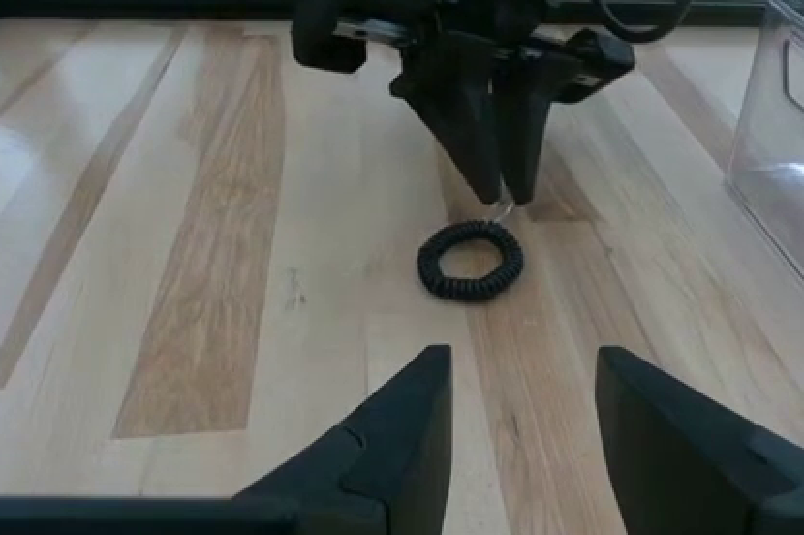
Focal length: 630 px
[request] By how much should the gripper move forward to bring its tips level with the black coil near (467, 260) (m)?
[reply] 0.186m
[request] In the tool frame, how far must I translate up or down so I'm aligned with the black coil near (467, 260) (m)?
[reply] down by 0.049m
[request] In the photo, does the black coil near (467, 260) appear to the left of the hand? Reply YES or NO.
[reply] YES
